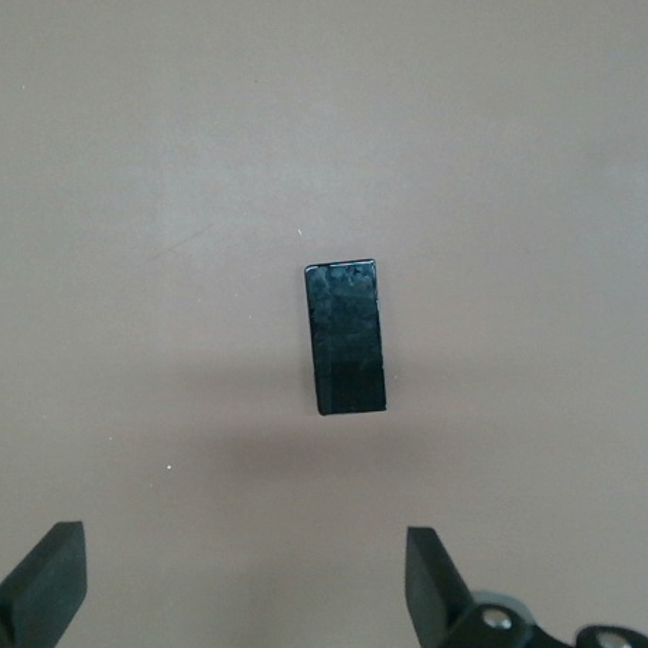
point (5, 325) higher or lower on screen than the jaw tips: Higher.
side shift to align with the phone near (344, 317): 7.3 centimetres right.
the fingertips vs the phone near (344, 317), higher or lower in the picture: Lower.
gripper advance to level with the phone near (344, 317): 39.6 centimetres.
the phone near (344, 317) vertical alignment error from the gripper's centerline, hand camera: 3.7 centimetres up.
